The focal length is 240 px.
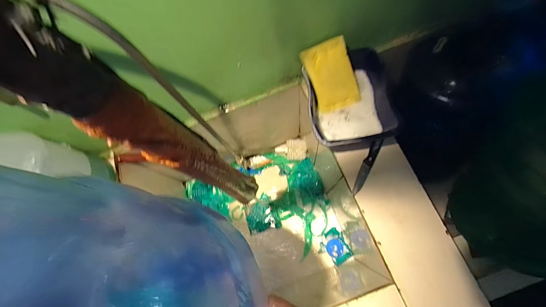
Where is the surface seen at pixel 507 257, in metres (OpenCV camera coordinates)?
(0.623, 0.277, 0.625)

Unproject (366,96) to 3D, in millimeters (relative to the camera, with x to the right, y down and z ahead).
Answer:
(208, -128, 526)

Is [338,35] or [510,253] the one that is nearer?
[338,35]

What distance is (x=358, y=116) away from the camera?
0.514 meters

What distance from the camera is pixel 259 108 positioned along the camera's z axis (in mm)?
951

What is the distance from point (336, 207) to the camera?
83.5 centimetres

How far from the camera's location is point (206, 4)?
391 millimetres

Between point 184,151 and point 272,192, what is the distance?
709mm

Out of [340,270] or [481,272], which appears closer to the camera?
[481,272]

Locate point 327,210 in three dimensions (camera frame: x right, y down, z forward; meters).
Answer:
(0.194, 0.203, 0.841)

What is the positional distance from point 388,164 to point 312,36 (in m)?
0.315

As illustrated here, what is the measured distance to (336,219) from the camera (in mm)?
827

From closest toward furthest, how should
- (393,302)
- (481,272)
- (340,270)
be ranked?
(393,302)
(481,272)
(340,270)

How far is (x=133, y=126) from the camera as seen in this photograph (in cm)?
13.8

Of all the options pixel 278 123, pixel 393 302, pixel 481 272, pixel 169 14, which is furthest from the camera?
pixel 278 123

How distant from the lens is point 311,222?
2.748 ft

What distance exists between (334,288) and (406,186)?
466 mm

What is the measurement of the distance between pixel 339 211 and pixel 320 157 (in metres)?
0.202

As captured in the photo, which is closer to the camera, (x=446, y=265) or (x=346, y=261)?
(x=446, y=265)

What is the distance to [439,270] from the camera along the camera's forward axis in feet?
1.464

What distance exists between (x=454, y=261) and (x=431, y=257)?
3.7 cm

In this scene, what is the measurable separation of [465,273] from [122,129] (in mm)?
582

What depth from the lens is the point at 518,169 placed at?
0.433 m
